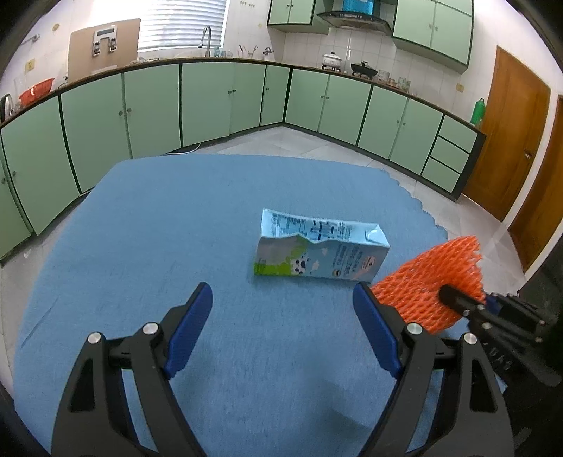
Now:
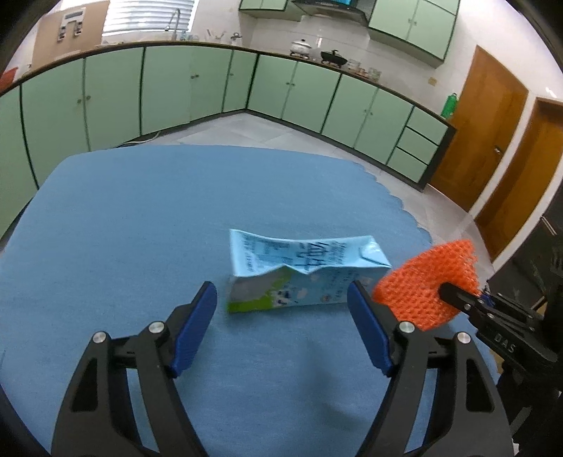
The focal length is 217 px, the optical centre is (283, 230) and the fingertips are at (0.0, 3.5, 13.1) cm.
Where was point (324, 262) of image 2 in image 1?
[332, 237]
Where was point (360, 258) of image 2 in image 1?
[364, 239]
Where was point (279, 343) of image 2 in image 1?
[294, 315]
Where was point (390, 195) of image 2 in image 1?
[410, 197]
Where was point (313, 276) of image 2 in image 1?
[323, 249]
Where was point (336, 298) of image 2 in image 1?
[345, 275]
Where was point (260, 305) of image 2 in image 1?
[281, 270]
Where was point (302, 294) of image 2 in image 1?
[315, 266]
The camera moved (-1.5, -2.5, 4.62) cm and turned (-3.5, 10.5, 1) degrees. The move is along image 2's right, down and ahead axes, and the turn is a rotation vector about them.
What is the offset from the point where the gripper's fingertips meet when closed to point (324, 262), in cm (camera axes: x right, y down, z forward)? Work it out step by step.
In image 1: (332, 237)
Lens distortion: small
Corrected for the turn = (332, 237) rotated by (3.5, -10.5, -1) degrees = (291, 223)
Parallax in y = 223 − 262 = -39 px
Pixels from centre = 223 − 230 = -7 px
Depth = (focal length × move down − pixels from centre × move ahead) / parallax = (217 × (-2.5) − (-7) × 4.62) / (-39) = (-542.5 − (-32.34)) / (-39) = -510.16 / (-39) = 13.1 cm
Right of the camera = (x − centre x) × depth / focal length = (324 − 283) × 13.1 / 217 = 2.5 cm
Down from the camera = (y − centre y) × depth / focal length = (262 − 230) × 13.1 / 217 = 1.9 cm
From the fingertips = (right, down, depth) − fingertips = (2.5, 1.9, 13.1) − (0.0, 3.5, 13.1) = (2.5, -1.6, 0.0) cm
Between the fingers? maybe
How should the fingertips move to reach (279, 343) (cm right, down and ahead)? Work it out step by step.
In image 1: (294, 315)
Lens distortion: too large to triangulate
Depth by eye ≈ 13.3 cm
Right of the camera ≈ -0.3 cm
Down from the camera ≈ 7.7 cm
From the fingertips = (right, down, depth) − fingertips = (-0.3, 7.7, 13.3) − (0.0, 3.5, 13.1) = (-0.3, 4.2, 0.2) cm
Between the fingers? no
